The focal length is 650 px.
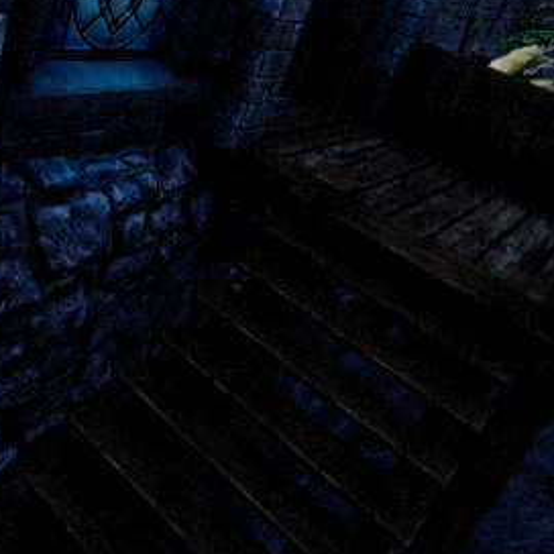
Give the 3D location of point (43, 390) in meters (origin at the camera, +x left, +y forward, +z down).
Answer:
(1.66, 4.61, 0.78)

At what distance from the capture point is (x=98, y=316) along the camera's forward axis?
4.80 meters

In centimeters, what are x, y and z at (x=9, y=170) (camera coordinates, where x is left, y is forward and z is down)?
(175, 399, -69)

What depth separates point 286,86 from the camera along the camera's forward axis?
26.0 ft

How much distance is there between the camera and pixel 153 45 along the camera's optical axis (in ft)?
15.3

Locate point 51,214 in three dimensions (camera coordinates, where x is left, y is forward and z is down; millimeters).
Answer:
(1458, 4038, -396)

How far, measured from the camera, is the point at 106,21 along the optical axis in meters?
4.11

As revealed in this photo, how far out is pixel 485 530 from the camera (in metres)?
8.82

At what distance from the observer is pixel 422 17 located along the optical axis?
7443 mm

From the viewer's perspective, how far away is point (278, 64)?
17.5 ft

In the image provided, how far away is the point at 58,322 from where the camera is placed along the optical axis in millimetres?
4344

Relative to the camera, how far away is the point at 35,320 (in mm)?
4085
